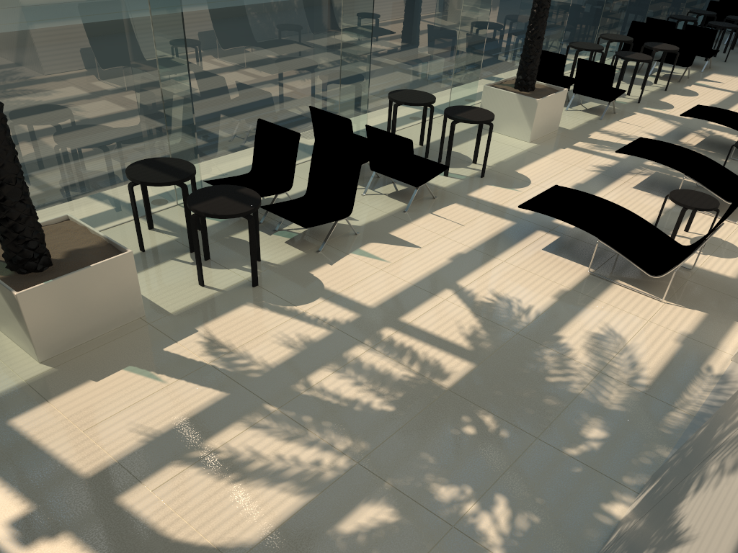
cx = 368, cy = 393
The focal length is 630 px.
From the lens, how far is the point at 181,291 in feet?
19.8

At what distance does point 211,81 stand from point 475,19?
5020 millimetres

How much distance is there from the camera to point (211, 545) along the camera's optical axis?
12.6 feet

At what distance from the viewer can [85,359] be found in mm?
5153

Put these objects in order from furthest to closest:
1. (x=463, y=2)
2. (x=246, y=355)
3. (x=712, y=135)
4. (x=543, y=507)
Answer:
(x=712, y=135) > (x=463, y=2) > (x=246, y=355) > (x=543, y=507)

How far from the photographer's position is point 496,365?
544cm

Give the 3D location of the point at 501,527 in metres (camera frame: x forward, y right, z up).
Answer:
(4.10, 0.86, -0.88)

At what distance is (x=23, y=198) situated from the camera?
4.64 metres

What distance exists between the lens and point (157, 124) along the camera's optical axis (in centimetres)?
680

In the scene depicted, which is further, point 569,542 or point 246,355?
point 246,355

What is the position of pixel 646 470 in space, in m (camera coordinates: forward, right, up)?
(4.58, 2.02, -0.56)

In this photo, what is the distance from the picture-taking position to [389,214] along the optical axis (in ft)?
25.1

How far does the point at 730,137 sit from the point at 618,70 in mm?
4417

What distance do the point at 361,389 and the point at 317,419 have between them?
499mm

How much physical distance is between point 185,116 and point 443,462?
15.4 ft

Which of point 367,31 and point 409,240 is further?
point 367,31

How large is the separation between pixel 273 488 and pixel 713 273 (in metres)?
5.62

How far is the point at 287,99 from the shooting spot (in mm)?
8033

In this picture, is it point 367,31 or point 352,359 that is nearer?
point 352,359

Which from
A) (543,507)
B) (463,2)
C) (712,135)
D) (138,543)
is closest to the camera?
(138,543)

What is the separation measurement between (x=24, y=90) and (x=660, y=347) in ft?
20.5

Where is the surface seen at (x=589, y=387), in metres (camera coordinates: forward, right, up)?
(5.28, 1.86, 0.05)

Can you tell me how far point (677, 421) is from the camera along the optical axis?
5015 millimetres
